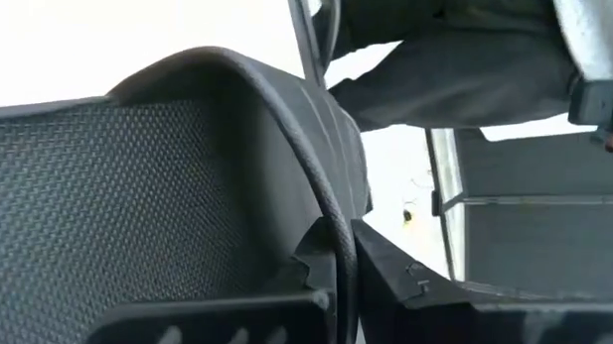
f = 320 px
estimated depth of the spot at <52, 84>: 13.1 centimeters.
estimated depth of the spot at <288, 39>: 21.5 centimeters.
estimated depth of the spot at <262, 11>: 20.3 centimeters.
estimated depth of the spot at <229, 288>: 13.8 centimeters.
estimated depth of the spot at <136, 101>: 12.2 centimeters.
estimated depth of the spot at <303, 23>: 22.4 centimeters.
